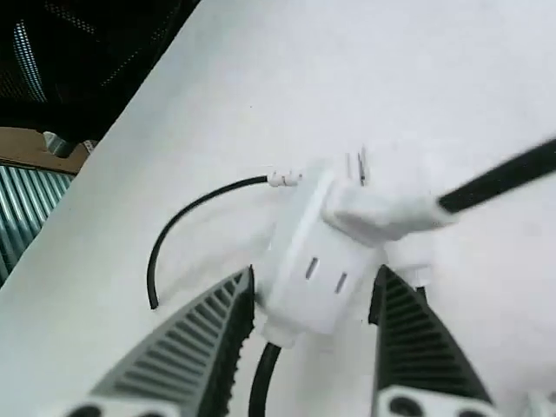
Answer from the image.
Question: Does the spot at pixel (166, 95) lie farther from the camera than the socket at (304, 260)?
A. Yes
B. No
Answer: A

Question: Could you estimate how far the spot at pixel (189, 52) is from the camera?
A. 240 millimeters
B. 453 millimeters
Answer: A

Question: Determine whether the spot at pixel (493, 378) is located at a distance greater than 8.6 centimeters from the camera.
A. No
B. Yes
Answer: B

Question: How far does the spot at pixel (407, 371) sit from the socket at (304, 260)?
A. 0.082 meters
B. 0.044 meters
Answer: B

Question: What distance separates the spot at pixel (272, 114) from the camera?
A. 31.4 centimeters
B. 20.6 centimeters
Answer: B

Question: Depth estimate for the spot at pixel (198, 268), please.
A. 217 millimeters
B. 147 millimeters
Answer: A

